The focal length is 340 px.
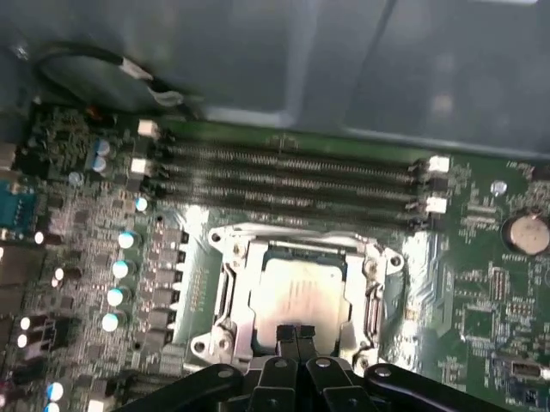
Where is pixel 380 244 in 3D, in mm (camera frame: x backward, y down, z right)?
(-176, 18, 55)

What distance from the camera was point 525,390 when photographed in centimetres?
16.7

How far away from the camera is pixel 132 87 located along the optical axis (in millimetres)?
164

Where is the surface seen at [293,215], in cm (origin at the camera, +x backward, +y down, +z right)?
(-18.0, 0.3, 1.1)

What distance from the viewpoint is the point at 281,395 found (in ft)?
0.293

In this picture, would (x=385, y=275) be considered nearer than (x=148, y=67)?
No

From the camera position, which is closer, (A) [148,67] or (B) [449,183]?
(A) [148,67]

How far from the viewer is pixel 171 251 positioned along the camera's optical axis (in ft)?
0.567

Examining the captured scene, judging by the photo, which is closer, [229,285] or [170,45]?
[170,45]

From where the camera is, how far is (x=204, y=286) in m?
0.176

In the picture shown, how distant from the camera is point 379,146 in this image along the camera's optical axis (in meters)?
0.185

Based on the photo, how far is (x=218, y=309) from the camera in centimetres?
17.1

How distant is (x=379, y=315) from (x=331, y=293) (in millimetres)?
27

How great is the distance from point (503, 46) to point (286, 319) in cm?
13.7

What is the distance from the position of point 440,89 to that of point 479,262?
9.7cm

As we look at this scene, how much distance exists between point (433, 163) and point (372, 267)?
0.060 metres

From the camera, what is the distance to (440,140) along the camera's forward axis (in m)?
0.177
